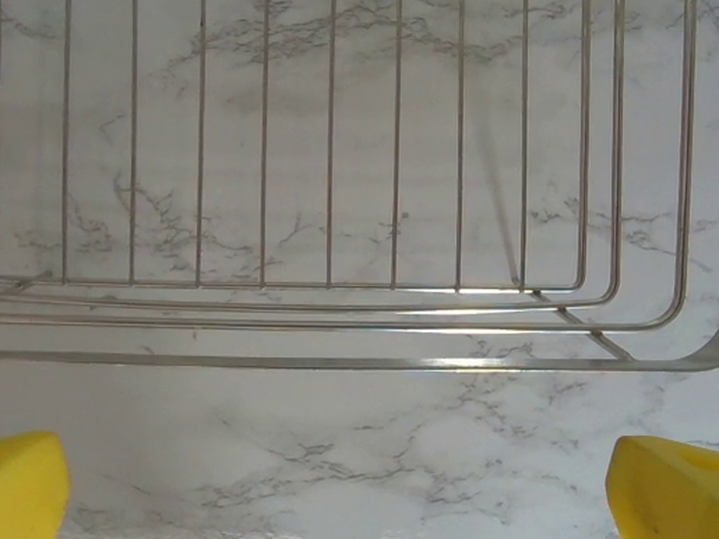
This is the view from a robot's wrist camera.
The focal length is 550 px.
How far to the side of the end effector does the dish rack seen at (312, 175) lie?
Measured left/right from the fingertips, the dish rack seen at (312, 175) sits 1.4 centimetres to the left.
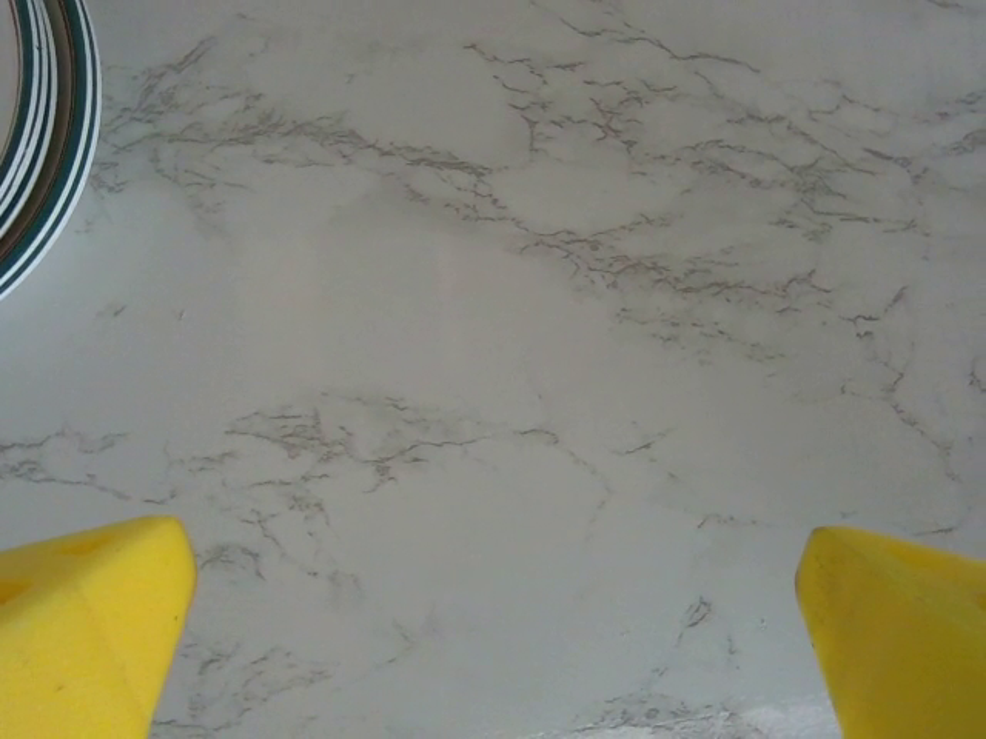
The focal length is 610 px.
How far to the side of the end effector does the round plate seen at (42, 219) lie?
Measured left/right from the fingertips, the round plate seen at (42, 219) sits 16.2 centimetres to the left.
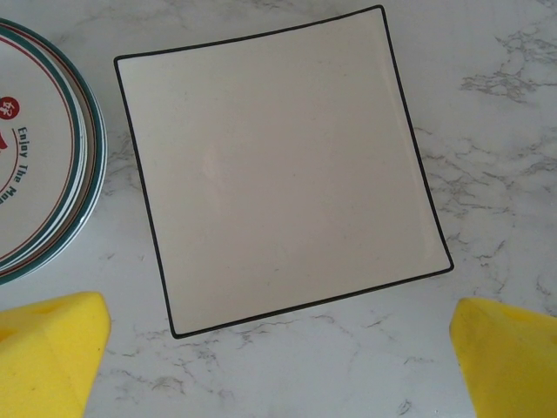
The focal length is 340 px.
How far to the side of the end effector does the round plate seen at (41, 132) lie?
Measured left/right from the fingertips, the round plate seen at (41, 132) sits 17.1 centimetres to the left.
